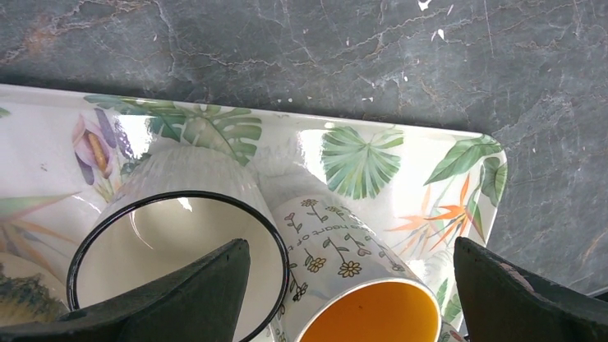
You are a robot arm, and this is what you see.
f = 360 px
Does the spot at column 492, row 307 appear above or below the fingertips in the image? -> below
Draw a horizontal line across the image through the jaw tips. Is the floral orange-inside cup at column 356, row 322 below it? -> yes
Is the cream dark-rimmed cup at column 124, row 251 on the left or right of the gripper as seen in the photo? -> left
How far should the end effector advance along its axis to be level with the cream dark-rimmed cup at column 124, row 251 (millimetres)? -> 24 mm
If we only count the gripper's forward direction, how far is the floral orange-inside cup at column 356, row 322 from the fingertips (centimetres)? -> 0.8 cm
